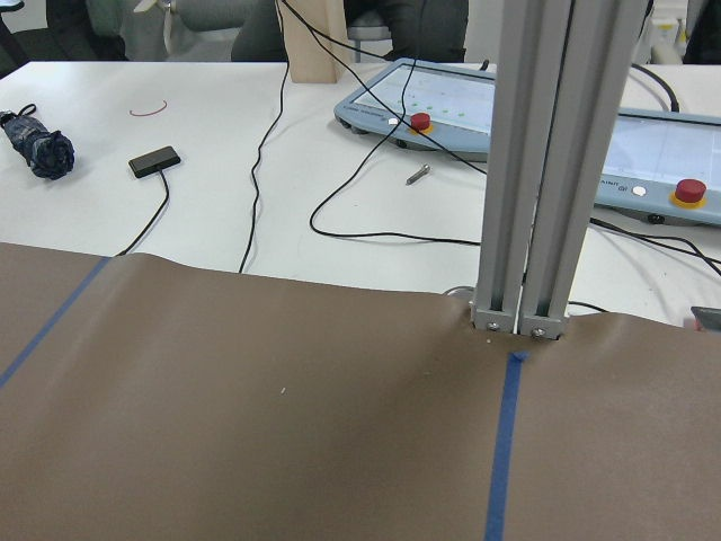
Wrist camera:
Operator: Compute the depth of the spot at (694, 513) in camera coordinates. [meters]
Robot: Around 0.296 m.
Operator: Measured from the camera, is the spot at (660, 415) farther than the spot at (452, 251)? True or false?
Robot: False.
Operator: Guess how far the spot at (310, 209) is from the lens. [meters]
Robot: It's about 0.738 m away.
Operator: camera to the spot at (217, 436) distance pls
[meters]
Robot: Close to 0.361 m.
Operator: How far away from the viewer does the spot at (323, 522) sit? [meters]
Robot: Close to 0.312 m.
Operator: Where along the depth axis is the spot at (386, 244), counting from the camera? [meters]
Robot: 0.666 m.
